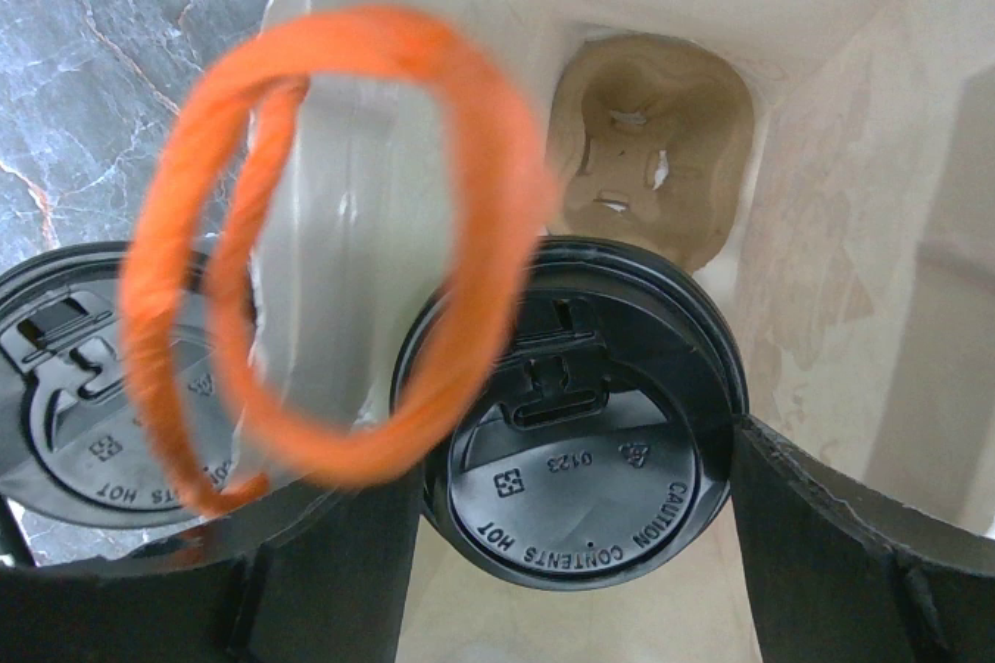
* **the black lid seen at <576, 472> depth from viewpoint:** 14.5 cm.
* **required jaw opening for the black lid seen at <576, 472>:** 6.0 cm.
